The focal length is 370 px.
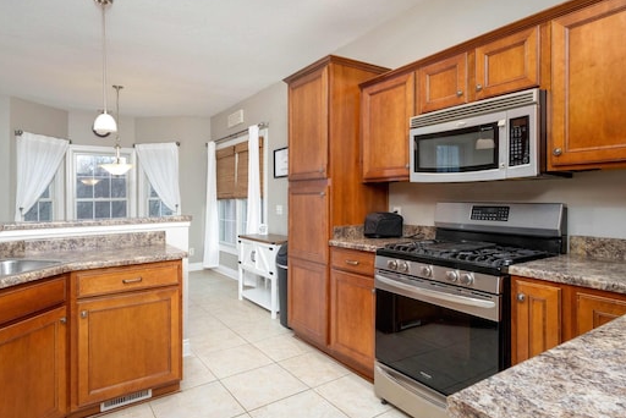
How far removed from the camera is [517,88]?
1967 mm

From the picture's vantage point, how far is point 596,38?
1.70m

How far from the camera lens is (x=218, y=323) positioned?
366 cm

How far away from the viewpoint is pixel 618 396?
1.97 feet

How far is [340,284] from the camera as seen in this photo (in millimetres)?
2703

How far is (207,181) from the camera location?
6.15 m

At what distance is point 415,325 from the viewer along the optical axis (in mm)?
2136

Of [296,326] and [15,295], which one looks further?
[296,326]

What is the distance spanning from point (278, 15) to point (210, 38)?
2.45ft

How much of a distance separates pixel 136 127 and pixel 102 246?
4.27m

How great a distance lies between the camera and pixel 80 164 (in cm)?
559

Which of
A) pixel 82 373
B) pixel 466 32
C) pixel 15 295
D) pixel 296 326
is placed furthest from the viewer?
pixel 296 326

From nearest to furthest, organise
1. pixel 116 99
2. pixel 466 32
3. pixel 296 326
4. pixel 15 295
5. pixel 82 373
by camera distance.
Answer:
pixel 15 295 < pixel 82 373 < pixel 466 32 < pixel 296 326 < pixel 116 99

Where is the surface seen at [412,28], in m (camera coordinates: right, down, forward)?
(0.78, -1.43, 2.88)

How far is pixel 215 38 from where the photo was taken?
128 inches

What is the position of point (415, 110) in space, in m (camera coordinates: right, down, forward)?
(0.69, -0.67, 2.49)

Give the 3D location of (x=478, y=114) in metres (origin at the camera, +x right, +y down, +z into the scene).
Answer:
(0.94, -0.54, 2.10)

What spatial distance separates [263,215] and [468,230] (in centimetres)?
298

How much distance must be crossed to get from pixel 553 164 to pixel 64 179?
6137mm

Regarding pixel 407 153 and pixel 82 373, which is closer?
pixel 82 373

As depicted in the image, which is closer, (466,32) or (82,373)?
(82,373)

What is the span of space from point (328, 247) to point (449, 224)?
2.85 feet

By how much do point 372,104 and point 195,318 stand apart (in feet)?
9.01
